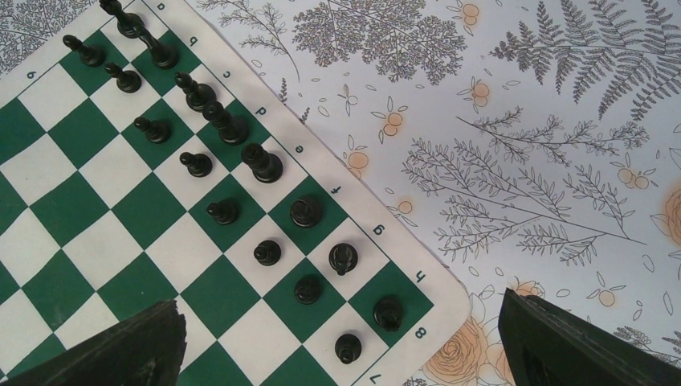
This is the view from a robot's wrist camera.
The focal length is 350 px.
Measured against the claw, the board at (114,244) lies left.
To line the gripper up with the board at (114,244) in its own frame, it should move 15.2 centimetres left and 5.2 centimetres down.
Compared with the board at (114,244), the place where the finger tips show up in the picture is lower.
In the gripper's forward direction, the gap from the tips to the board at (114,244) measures 11.1 centimetres.
